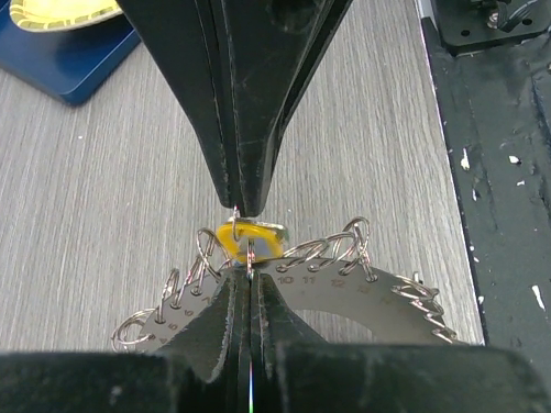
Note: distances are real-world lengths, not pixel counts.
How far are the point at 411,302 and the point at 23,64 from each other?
0.44 meters

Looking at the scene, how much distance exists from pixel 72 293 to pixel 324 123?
22.1 centimetres

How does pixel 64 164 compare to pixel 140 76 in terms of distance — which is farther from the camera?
pixel 140 76

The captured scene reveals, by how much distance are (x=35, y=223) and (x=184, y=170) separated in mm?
130

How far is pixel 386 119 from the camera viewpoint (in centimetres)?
31.1

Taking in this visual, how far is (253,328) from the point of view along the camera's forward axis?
93 mm

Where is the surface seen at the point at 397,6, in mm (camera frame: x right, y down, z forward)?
(97, -160, 355)

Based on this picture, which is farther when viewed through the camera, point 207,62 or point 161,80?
point 161,80

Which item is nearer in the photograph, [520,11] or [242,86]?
[242,86]

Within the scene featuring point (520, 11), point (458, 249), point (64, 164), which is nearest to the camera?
point (458, 249)

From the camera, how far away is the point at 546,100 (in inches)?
11.32

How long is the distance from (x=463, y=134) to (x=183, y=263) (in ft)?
0.68

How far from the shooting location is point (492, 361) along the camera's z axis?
3.4cm

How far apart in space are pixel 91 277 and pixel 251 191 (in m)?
0.23

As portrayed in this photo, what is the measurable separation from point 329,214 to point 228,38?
0.21 metres

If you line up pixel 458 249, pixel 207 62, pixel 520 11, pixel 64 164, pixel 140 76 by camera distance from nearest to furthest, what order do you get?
pixel 207 62 → pixel 458 249 → pixel 520 11 → pixel 64 164 → pixel 140 76

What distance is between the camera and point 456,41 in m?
0.32

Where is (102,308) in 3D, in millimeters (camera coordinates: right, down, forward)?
(-121, 71, 293)

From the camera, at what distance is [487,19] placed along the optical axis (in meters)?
0.32

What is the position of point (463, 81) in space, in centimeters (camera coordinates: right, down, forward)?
(13.1, -8.7, 31.0)

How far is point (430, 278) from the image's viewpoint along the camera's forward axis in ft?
0.84

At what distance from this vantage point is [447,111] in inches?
11.89

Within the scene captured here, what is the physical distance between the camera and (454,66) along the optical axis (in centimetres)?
31.7
